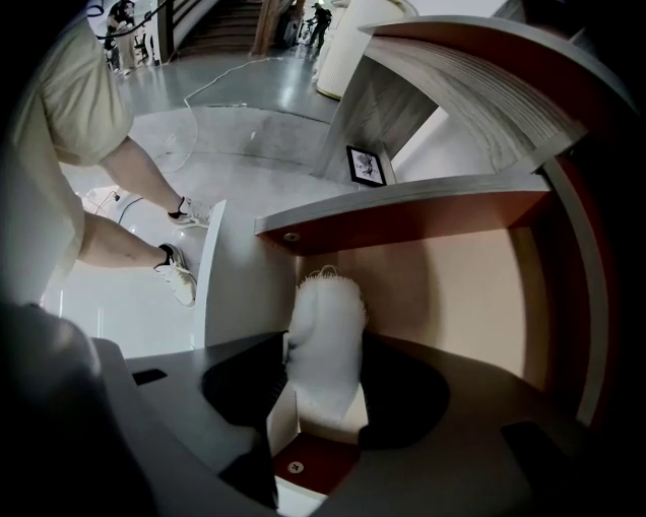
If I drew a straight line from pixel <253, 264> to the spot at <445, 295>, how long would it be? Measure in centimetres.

13.5

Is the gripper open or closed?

Partly open, around a pale object

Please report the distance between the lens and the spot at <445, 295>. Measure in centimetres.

9.1

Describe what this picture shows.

A wide-angle view from a gripper shows a pale, fuzzy-topped object between its dark fingers in front of a wooden shelf unit, with a person standing on a shiny floor to the left.

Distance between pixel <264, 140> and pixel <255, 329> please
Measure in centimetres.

91.7

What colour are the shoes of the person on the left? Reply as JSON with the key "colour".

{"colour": "white"}

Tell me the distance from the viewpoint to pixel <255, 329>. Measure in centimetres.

8.9

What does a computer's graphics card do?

It produces the images that are shown on the screen.

